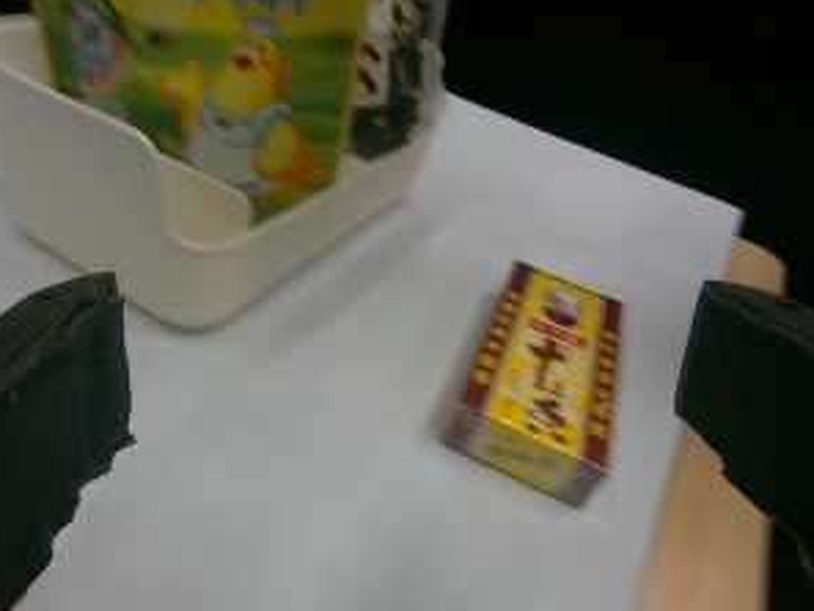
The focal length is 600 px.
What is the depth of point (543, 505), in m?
0.223
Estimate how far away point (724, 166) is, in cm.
66.4
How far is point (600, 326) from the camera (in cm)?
28.1
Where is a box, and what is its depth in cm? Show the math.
Pixel: (529, 425)
Opposite edges: (476, 354), (611, 409)
Size in pixels = sqrt((611 - 476)^2 + (409 - 354)^2) = 146 px
Actual size: about 5.7 cm
Distance = focal length * actual size / size in pixels = 600 * 5.7 / 146 = 23.4 cm
